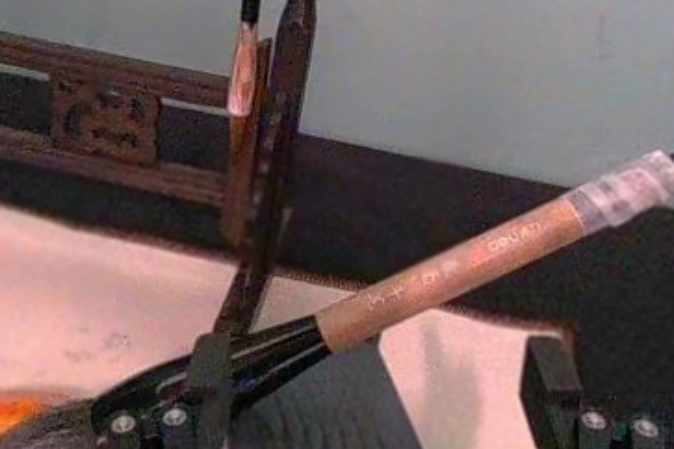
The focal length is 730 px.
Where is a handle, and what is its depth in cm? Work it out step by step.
Pixel: (648, 180)
Opposite edges: (491, 228), (511, 270)
Size in pixels = √((511 − 491)² + (270 − 228)²) = 47 px
True size ≈ 1.3 cm
Depth = focal length × true size ÷ size in pixels = 730 × 1.3 ÷ 47 = 20.2 cm
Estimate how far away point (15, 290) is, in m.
0.32
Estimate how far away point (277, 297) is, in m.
0.34
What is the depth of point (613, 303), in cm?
38.1
